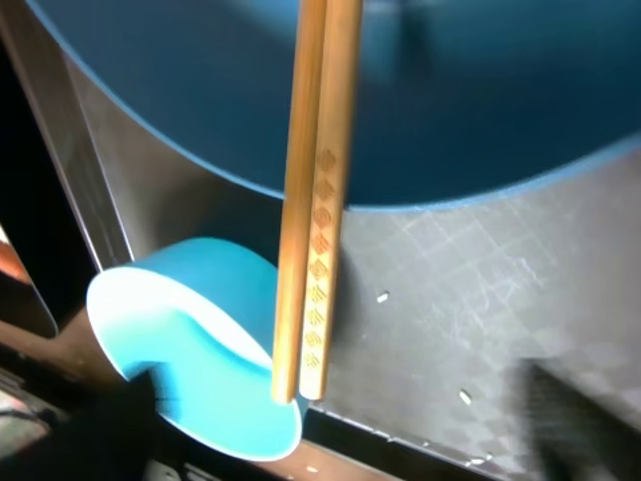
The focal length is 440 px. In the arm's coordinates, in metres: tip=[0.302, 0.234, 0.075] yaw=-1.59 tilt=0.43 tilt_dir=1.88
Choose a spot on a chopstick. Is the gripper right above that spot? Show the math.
Chopstick: at (311, 246)
Where the gripper would land: (425, 220)
Offset right in the image ≈ -0.017 m
Offset up in the image ≈ 0.020 m, ignoring height (the point only appears below the landing spot because of the viewpoint)
Image right, in the arm's axes = (cos(yaw), sin(yaw)) = (cos(-1.59), sin(-1.59)) = (-0.019, -1.000)
Image up, in the arm's axes = (-sin(yaw), cos(yaw)) = (1.000, -0.019)
Move = offset right × image right + offset up × image up = -0.017 × (-0.019, -1.000) + 0.020 × (1.000, -0.019) = (0.020, 0.017) m
New position = tip + move = (0.302, 0.234) + (0.020, 0.017) = (0.322, 0.251) m
Length of the move = √(0.020² + 0.017²) = 0.026 m
Lined up (within 0.02 m)? 0.026 ≥ 0.02, so no
